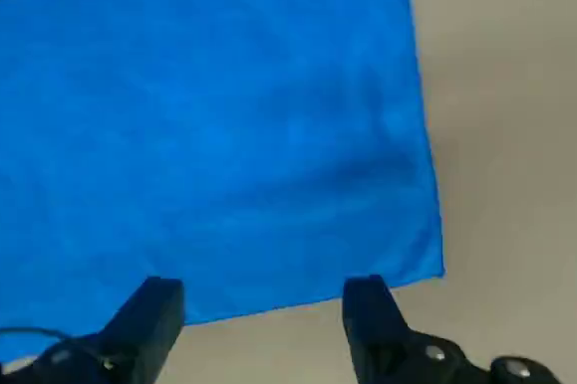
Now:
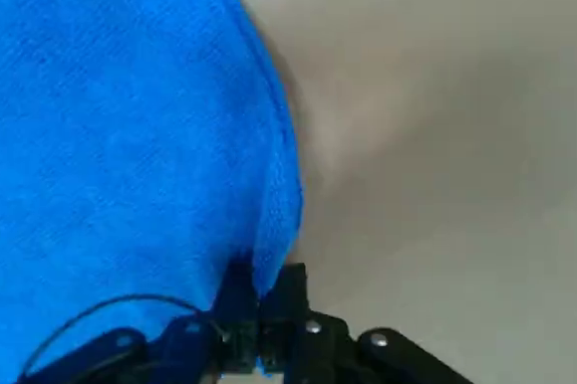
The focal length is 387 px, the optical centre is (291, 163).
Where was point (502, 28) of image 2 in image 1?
[516, 191]
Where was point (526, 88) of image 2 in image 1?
[517, 216]
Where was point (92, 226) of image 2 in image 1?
[319, 213]
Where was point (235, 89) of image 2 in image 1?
[409, 180]
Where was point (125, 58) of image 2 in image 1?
[372, 153]
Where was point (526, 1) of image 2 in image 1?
[527, 185]
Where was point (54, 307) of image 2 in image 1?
[278, 244]
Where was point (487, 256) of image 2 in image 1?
[476, 280]
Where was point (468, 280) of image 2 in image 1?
[464, 289]
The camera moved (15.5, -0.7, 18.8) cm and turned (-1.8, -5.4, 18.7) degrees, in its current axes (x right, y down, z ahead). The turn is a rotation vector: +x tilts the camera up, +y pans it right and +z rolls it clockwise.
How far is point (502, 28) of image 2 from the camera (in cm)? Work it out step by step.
Match in image 1: (516, 191)
Lens distortion: small
Corrected for the turn = (516, 191) rotated by (1.8, 5.4, -18.7) degrees = (562, 96)
Shift in y = 96 − 28 = 68 px
Pixels from centre = 96 − 163 = -67 px
Depth = (focal length × move down − pixels from centre × move ahead) / shift = (387 × (-0.7) − (-67) × 18.8) / 68 = (-270.9 − (-1259.6)) / 68 = 988.7 / 68 = 14.5 cm
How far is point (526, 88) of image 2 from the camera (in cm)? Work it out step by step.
Match in image 1: (517, 216)
Lens distortion: small
Corrected for the turn = (517, 216) rotated by (1.8, 5.4, -18.7) degrees = (572, 121)
Shift in x = 572 − 526 = 46 px
Pixels from centre = 572 − 291 = 281 px
Depth = (focal length × move right − pixels from centre × move ahead) / shift = (387 × 15.5 − 281 × 18.8) / 46 = (5998.5 − 5282.8) / 46 = 715.7 / 46 = 15.6 cm
